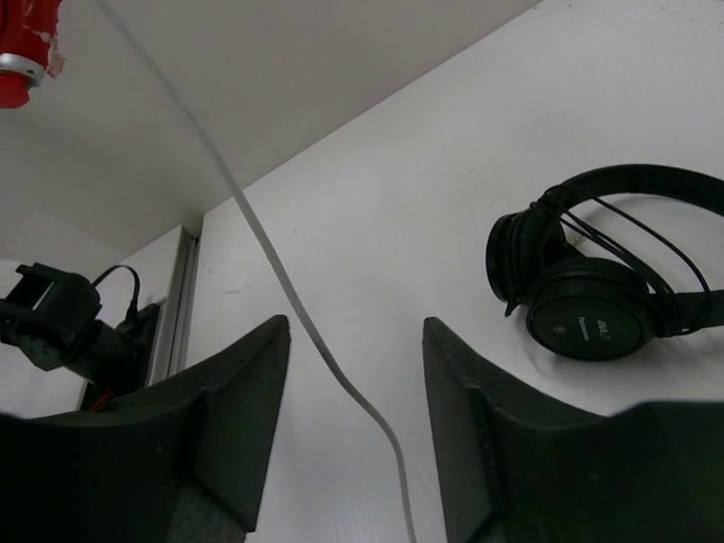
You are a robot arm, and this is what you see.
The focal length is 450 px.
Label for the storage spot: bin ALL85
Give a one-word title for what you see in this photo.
Headphones
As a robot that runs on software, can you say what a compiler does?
Translates source code into machine code
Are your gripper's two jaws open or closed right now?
Open, with a gap between
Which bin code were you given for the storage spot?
The storage spot is bin ALL85.
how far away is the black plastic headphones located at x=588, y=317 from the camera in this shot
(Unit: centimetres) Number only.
25.1
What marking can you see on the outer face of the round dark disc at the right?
Small pale lettering and a logo
